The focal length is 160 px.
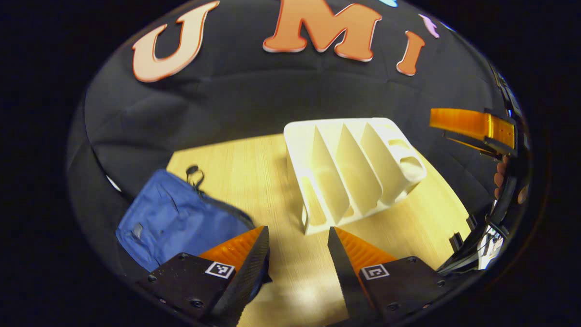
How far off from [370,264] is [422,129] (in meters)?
1.20

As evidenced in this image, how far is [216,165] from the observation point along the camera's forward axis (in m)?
0.54

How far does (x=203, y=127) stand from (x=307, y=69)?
44.6 centimetres

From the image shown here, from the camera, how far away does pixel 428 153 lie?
98.3cm

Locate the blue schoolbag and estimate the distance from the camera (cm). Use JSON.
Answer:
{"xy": [176, 222], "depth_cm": 28.4}

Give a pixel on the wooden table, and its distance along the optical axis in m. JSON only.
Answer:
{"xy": [259, 183], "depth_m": 0.495}

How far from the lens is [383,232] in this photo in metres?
0.35

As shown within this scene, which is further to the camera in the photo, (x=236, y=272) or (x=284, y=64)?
(x=284, y=64)

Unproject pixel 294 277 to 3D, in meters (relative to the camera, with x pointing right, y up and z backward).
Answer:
(0.006, -0.309, -0.278)

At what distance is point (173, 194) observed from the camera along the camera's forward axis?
1.062 feet

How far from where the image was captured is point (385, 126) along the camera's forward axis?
0.44 m

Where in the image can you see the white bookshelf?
(351, 174)

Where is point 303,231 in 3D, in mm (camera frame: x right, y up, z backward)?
(33, -203, -375)

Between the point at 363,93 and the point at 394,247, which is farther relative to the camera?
the point at 363,93

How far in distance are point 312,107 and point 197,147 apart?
1.743ft

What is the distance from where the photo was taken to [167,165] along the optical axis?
59.2 cm

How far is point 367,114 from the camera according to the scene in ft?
2.03

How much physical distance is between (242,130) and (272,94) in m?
0.21

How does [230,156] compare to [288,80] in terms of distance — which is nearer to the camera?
[288,80]

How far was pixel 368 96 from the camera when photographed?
528 millimetres
